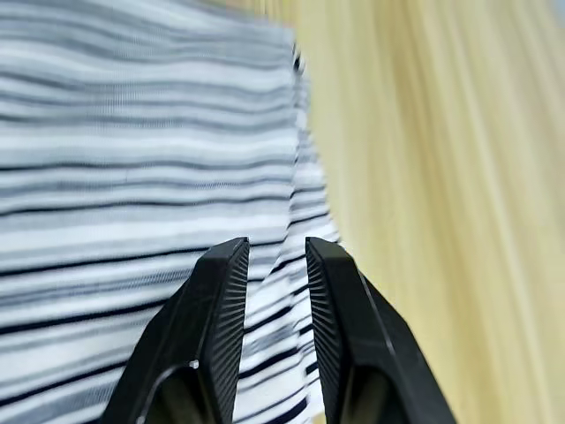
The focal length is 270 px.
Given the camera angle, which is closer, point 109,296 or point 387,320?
point 387,320

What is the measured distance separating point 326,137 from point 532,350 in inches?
10.92

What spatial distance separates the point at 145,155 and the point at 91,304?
0.232 feet

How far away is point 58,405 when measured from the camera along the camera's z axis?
0.096 meters

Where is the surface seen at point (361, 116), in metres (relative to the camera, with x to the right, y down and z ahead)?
(0.065, -0.091, 0.220)

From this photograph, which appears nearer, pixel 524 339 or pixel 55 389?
pixel 55 389

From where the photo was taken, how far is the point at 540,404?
234mm

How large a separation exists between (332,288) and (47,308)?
4.28 inches

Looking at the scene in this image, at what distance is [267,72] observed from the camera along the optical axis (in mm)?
183

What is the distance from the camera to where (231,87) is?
0.166 metres

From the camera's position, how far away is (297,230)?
0.161m

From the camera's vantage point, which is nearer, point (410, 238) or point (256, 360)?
point (256, 360)

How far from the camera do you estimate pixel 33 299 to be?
0.328 feet

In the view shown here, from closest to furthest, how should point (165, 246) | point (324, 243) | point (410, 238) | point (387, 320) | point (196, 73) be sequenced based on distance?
point (387, 320)
point (324, 243)
point (165, 246)
point (196, 73)
point (410, 238)

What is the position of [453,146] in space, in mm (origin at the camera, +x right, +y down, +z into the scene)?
(175, -83, 275)

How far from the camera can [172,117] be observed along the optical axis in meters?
0.144

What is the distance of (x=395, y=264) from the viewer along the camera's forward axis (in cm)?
19.4

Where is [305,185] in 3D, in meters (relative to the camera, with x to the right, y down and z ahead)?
(0.015, -0.027, 0.173)

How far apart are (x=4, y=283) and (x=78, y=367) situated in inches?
1.60

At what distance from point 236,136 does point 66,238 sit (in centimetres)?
9.8

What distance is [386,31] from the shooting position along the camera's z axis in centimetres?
27.1

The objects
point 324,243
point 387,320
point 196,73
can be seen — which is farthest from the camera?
point 196,73

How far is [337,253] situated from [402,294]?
0.136 m
